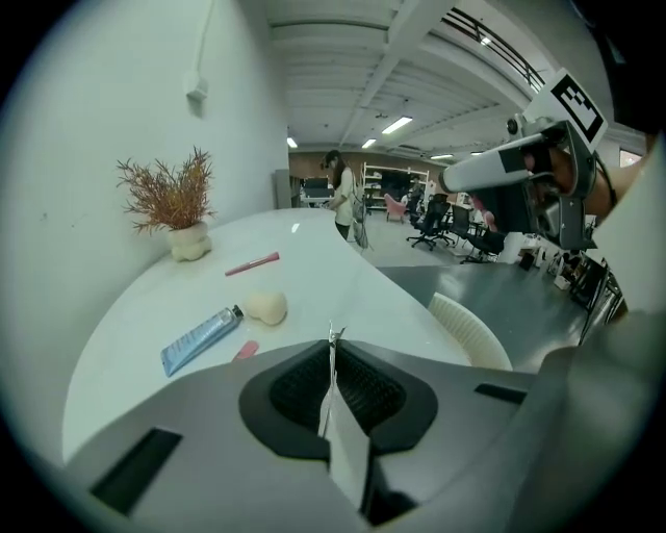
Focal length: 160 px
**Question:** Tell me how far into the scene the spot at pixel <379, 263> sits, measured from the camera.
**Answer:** 2.49 m

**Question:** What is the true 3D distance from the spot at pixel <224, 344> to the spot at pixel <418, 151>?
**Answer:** 7.64 m

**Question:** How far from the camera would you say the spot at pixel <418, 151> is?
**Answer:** 5.05 m

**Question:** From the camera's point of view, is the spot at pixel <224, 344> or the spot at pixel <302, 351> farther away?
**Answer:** the spot at pixel <224, 344>

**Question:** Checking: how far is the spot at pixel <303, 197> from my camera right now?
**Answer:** 4.27 m

